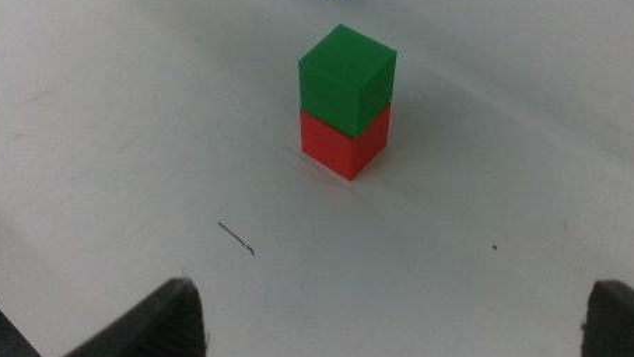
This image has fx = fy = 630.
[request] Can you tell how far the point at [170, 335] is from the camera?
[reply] Estimated at 100 mm.
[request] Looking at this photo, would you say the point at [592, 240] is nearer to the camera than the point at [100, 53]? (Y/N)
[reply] Y
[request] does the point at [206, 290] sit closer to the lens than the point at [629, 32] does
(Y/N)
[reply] Y
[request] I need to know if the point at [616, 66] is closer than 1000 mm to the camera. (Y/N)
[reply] Y
